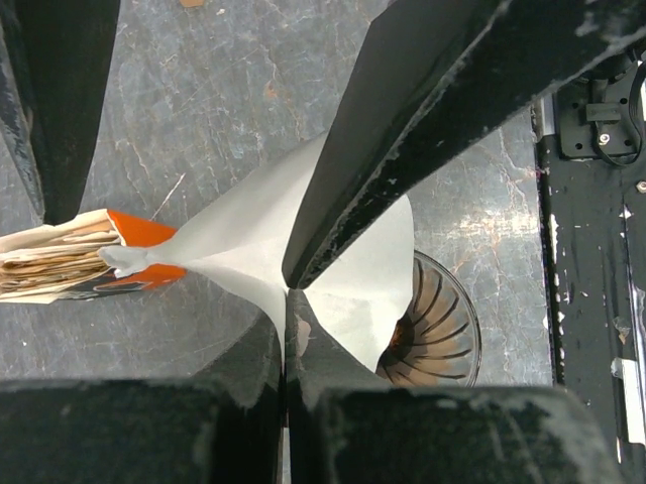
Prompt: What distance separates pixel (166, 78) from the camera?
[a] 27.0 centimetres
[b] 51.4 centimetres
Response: b

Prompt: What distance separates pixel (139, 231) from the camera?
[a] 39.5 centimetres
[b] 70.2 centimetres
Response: a

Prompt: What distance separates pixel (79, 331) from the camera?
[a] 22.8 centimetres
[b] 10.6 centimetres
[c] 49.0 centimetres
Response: c

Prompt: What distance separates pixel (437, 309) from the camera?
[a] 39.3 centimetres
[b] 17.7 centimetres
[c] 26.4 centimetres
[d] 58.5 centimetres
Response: c

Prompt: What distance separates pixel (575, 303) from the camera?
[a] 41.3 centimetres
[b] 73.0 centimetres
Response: a

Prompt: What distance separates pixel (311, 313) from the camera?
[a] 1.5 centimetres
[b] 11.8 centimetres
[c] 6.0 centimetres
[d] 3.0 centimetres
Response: b

